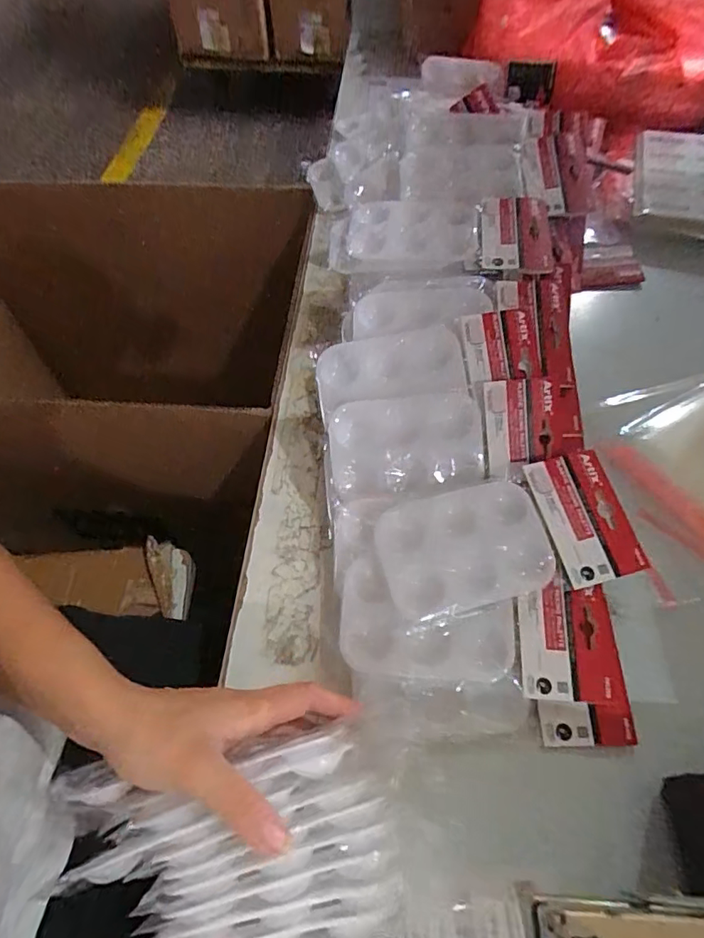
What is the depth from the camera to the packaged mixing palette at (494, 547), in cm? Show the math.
Opposite edges: (385, 581), (624, 510)
Real size across the line of sight ≈ 18.8 cm
Apparent size = √((624 - 385)² + (581 - 510)²) = 249 px
Focal length ≈ 520 px
Depth = focal length × real size / apparent size = 520 × 18.8 / 249 = 39.3 cm
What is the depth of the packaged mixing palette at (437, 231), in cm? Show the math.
Opposite edges: (345, 235), (551, 235)
Real size across the line of sight ≈ 20.4 cm
Apparent size = 551 - 345 = 206 px
Depth = focal length × real size / apparent size = 520 × 20.4 / 206 = 51.5 cm
